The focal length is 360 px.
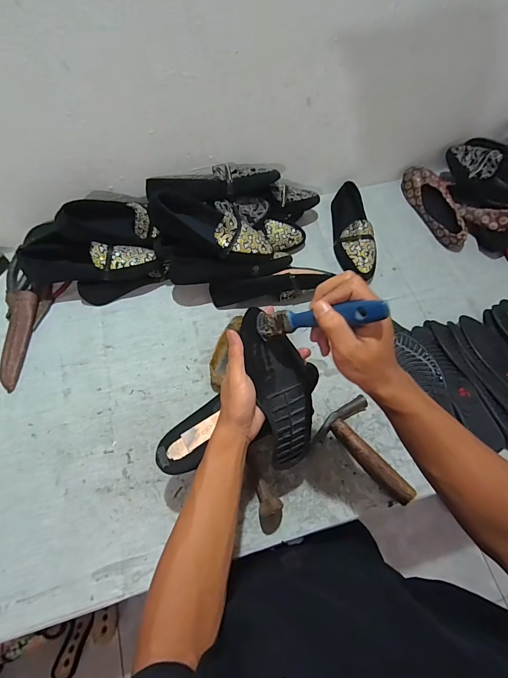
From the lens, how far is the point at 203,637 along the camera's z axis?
0.323 meters

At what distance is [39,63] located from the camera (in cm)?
49.4

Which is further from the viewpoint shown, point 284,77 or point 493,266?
point 493,266

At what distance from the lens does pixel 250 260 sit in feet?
2.221

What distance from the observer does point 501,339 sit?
0.688 m

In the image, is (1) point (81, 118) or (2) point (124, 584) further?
(1) point (81, 118)

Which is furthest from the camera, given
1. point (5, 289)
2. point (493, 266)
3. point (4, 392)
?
point (493, 266)

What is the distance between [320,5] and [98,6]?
1.024 ft

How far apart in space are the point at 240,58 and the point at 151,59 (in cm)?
13.6

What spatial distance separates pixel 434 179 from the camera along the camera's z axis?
826 millimetres

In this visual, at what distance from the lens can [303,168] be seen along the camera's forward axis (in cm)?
78.9

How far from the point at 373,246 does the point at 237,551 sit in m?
0.633

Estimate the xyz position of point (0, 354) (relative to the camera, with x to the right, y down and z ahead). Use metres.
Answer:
(-0.473, 0.029, 0.666)

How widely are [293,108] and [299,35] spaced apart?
0.117 m

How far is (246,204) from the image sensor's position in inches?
27.77

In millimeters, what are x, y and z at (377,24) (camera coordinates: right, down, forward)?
(195, -496, 565)

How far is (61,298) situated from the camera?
721 millimetres

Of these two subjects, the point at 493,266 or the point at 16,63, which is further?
the point at 493,266

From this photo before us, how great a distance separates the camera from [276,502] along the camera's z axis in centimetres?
53.9

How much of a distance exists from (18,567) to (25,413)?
235 millimetres

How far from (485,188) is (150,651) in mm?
1003

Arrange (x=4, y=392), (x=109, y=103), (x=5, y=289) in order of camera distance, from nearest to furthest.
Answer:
(x=109, y=103) → (x=4, y=392) → (x=5, y=289)

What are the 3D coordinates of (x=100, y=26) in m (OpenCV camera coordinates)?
(-0.208, -0.425, 0.486)
